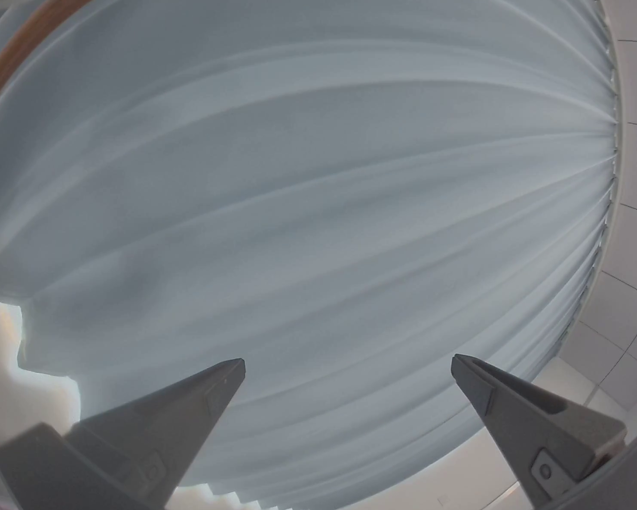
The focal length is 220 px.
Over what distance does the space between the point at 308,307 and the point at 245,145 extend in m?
0.282

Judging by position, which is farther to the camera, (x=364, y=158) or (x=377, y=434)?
(x=377, y=434)

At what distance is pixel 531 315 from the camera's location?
0.641m

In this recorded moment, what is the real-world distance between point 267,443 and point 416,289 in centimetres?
49.7

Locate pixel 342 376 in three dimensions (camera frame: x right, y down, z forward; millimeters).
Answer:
(51, 277, 469)

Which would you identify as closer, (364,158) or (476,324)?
(364,158)

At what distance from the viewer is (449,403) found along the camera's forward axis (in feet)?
2.236

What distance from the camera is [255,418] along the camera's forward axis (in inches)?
17.49

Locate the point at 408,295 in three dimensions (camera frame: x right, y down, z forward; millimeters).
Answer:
(181, 82, 420)

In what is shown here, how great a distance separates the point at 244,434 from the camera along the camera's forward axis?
16.98 inches

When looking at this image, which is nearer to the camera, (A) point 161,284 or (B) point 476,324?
(A) point 161,284

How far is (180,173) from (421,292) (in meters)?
0.451

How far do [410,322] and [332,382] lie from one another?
228mm

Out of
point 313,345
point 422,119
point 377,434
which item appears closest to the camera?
point 422,119

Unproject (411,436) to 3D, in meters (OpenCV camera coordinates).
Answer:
(0.360, 0.752, 0.708)

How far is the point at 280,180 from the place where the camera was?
288mm

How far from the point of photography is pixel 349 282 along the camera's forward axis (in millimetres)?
401

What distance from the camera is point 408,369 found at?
0.498 m

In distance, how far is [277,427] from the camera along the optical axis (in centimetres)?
44.3

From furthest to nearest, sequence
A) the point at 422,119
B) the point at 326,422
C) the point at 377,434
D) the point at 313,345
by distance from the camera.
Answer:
the point at 377,434 > the point at 326,422 > the point at 313,345 > the point at 422,119

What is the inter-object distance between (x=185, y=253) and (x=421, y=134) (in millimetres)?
381

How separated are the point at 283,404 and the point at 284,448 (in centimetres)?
20.8

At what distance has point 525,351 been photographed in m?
0.771
